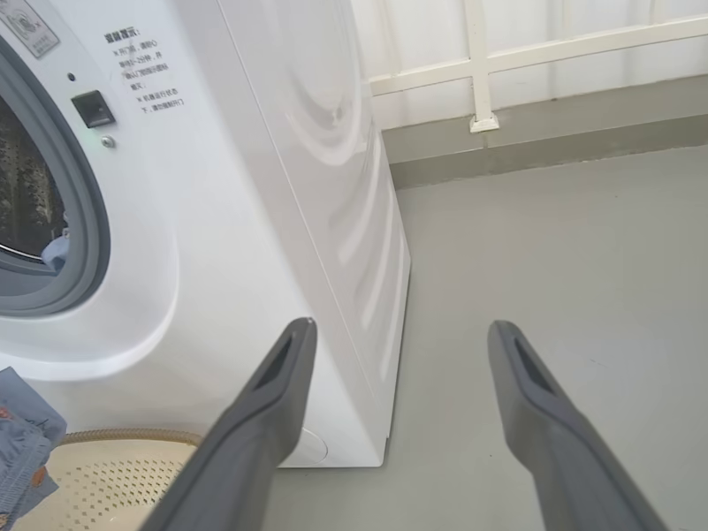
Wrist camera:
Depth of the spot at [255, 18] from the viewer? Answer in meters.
0.309 m
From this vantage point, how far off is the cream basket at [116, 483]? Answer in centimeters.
53.9 cm
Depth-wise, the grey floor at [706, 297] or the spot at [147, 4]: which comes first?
the spot at [147, 4]
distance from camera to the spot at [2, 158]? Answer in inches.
21.5 in
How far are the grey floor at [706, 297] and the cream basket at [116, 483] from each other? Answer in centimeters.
79.9 cm
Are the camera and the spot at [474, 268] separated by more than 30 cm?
yes
